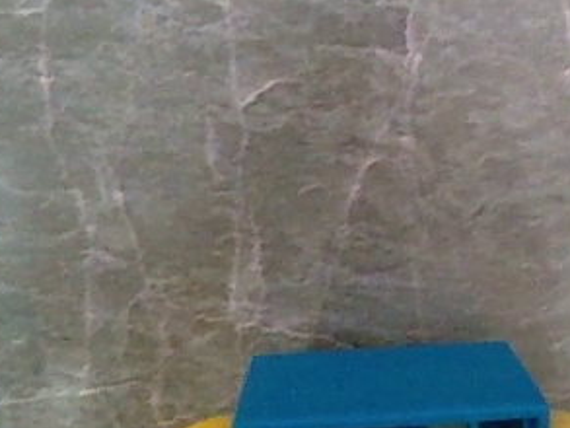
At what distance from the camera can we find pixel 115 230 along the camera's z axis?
97 mm

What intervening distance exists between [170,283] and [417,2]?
0.046 metres

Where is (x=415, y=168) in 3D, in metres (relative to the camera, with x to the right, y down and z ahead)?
(0.016, -0.006, 0.095)

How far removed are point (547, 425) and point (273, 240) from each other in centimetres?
3.9

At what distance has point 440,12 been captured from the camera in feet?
0.299

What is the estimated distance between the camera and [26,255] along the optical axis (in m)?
0.098

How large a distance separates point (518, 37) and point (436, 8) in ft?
0.036

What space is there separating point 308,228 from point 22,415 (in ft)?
0.139

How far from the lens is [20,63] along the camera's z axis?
0.094m

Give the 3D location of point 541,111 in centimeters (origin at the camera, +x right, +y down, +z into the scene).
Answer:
(3.2, -1.3, 9.3)

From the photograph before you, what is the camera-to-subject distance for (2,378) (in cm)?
10.1

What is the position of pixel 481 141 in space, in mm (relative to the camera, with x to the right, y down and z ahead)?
(25, -9, 94)

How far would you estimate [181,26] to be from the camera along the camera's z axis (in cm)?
9.3

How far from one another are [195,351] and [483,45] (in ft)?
0.172

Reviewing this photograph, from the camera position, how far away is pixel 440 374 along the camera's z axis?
0.087m

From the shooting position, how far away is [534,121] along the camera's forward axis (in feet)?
0.306

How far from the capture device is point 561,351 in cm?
9.8

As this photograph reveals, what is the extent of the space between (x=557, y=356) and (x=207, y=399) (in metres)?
0.046
